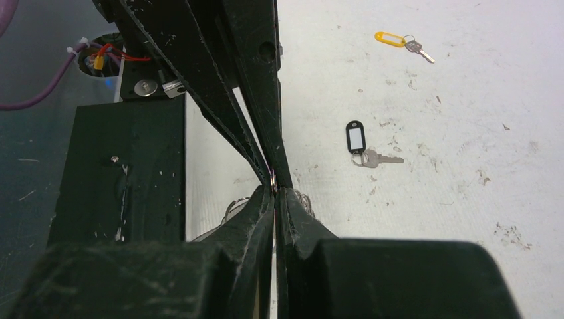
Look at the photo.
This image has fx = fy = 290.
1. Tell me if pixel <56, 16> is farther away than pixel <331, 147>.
yes
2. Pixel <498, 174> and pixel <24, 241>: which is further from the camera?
Pixel <498, 174> sits farther back.
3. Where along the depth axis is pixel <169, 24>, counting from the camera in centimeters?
About 11.0 cm from the camera.
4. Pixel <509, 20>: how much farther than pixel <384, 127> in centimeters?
Roughly 11.9 cm.
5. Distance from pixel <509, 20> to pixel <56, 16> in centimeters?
Around 75.5 cm, point to point.
